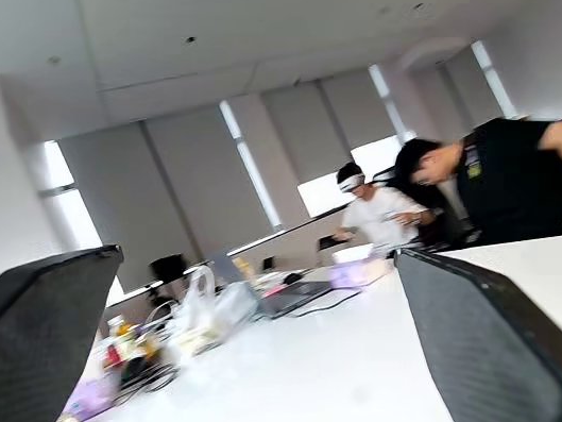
(1) What distance separates the spot at pixel (152,359) from the camera?
(A) 631 millimetres
(B) 923 millimetres
Solution: B
(2) Camera-wise, the spot at pixel (462,274) or the spot at pixel (296,420), which is closer?
(A) the spot at pixel (296,420)
(B) the spot at pixel (462,274)
Solution: B
(3) distance camera the spot at pixel (225,317)
(A) 514 millimetres
(B) 907 millimetres
Solution: B
(4) The spot at pixel (94,271) nearer to the lens than the spot at pixel (41,404)?
(A) Yes
(B) No
Solution: B
(5) Depth estimate for the spot at pixel (54,290), please.
(A) 29 millimetres
(B) 63 millimetres
(C) 14 millimetres
(D) 135 millimetres
Solution: B
(6) I need the actual distance from the spot at pixel (225,317) to the spot at pixel (152,359), not the on-screen one.
(A) 177 millimetres
(B) 269 millimetres
(C) 116 millimetres
(D) 77 millimetres
Solution: B
